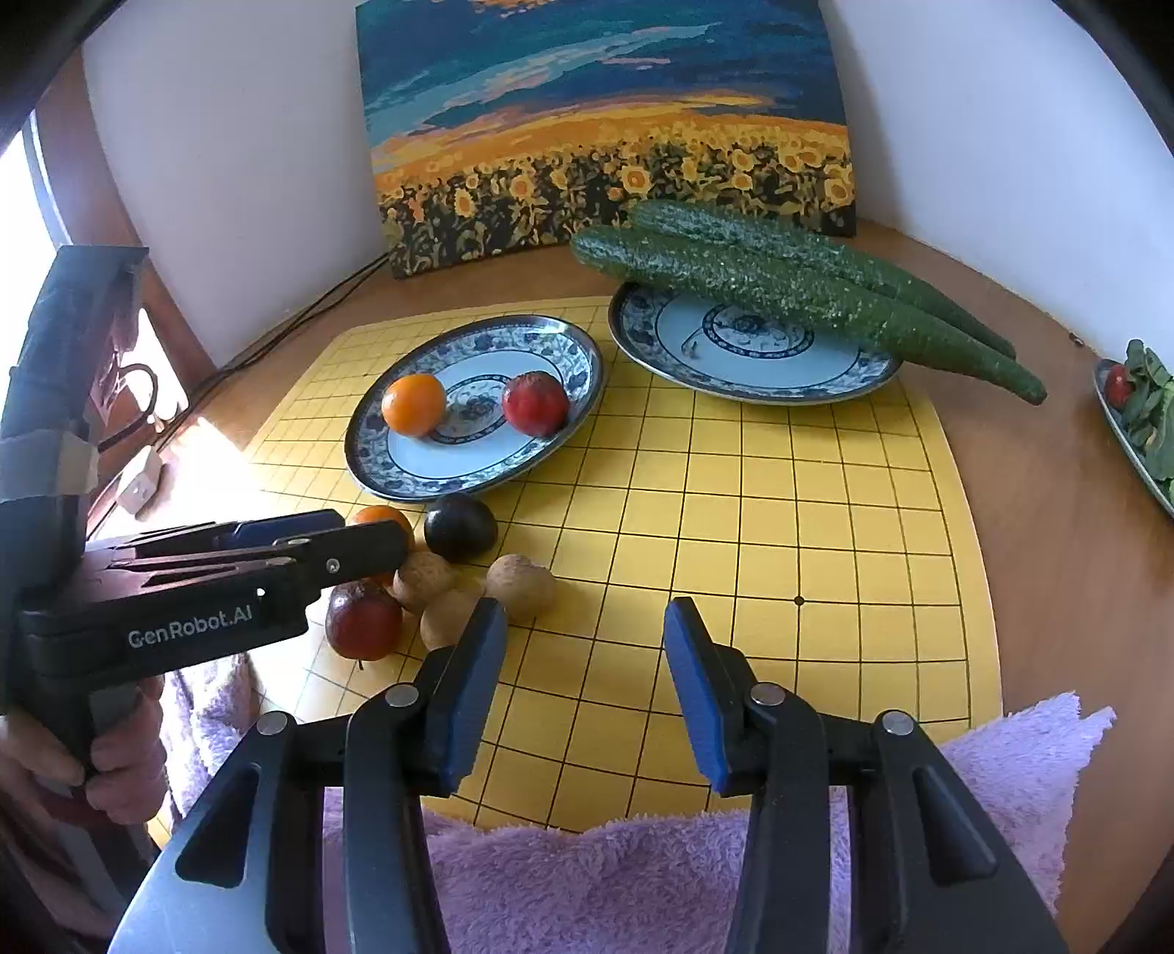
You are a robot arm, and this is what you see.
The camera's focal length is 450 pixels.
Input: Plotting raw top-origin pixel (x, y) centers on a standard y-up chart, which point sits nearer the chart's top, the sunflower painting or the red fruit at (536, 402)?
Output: The red fruit
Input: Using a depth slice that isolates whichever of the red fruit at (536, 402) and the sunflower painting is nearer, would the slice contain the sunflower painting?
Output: No
